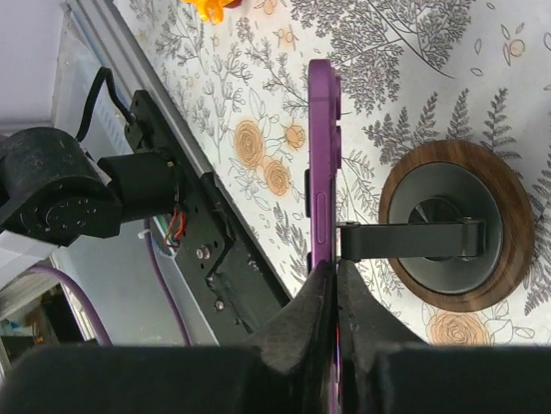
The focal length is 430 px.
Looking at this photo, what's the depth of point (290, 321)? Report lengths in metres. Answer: 0.089 metres
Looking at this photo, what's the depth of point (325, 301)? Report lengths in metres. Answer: 0.101 metres
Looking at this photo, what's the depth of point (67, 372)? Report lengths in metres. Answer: 0.035 metres
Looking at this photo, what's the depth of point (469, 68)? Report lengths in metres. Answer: 0.207 metres
